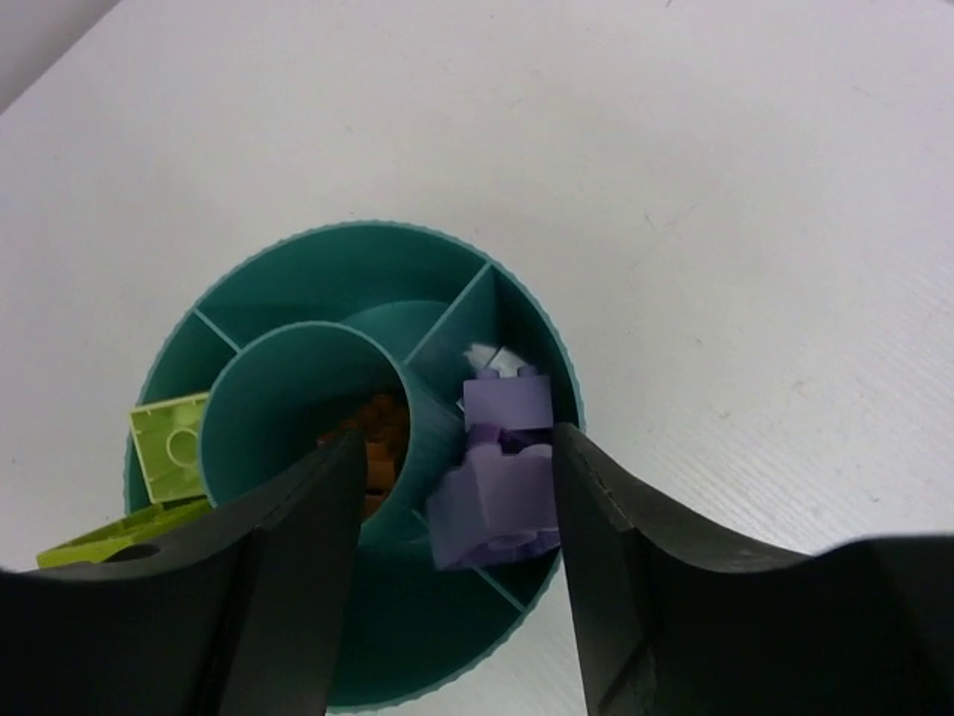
How far must I translate sideways so my jaws align with the purple brick at column 512, row 403?
Answer: 1.5 cm to the right.
How far ahead along the tool axis is the purple brick at column 512, row 403 from the TCP?
Answer: 2.6 cm.
